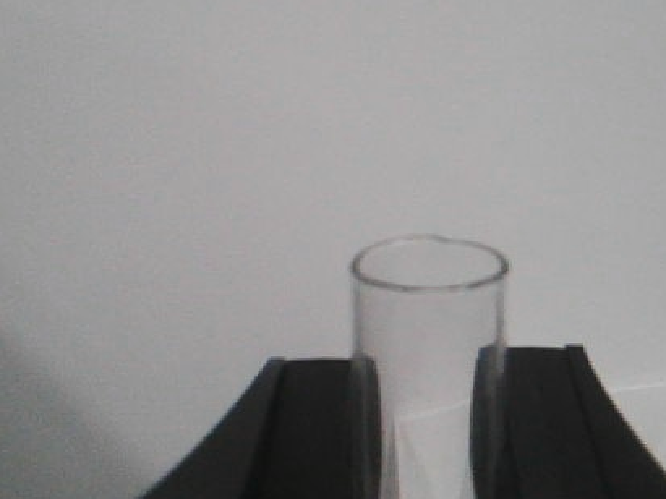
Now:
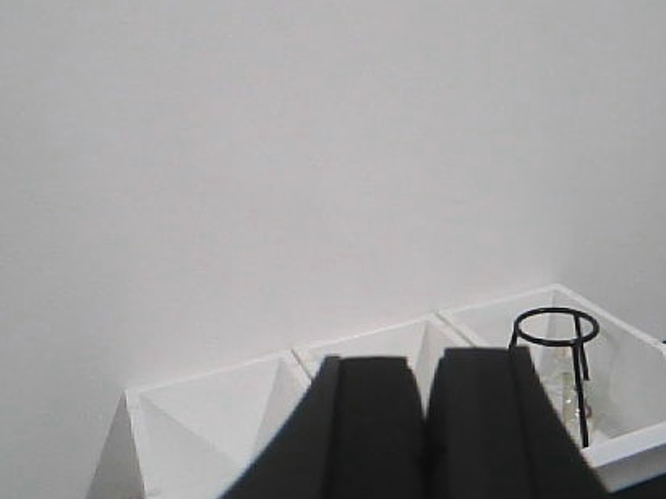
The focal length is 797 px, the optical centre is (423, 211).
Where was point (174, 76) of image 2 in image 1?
[444, 73]
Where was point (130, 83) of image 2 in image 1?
[398, 79]
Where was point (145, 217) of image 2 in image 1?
[400, 227]
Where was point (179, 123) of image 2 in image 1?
[444, 126]
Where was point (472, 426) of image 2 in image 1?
on the gripper
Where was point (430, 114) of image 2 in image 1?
out of view
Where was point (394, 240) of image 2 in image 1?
out of view
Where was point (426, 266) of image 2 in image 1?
out of view
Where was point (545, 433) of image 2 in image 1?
on the gripper
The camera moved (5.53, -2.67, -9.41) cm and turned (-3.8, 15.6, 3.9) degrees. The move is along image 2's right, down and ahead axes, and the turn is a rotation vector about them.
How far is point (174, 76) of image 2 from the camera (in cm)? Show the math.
Match in image 1: (444, 73)
Lens distortion: small
Without the rotation = (444, 73) rotated by (3.8, -15.6, -3.9) degrees = (210, 19)
Shift in y = 19 - 76 = -57 px
Pixels from centre = 19 - 211 = -192 px
Depth = (focal length × move down - pixels from centre × move ahead) / shift = (797 × (-2.67) - (-192) × (-9.41)) / (-57) = (-2127.99 - 1806.72) / (-57) = -3934.71 / (-57) = 69.0 cm
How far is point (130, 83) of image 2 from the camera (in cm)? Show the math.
Match in image 1: (398, 79)
Lens distortion: small
Without the rotation = (398, 79) rotated by (3.8, -15.6, -3.9) degrees = (160, 26)
Shift in y = 26 - 83 = -57 px
Pixels from centre = 26 - 211 = -185 px
Depth = (focal length × move down - pixels from centre × move ahead) / shift = (797 × (-2.67) - (-185) × (-9.41)) / (-57) = (-2127.99 - 1740.85) / (-57) = -3868.84 / (-57) = 67.9 cm
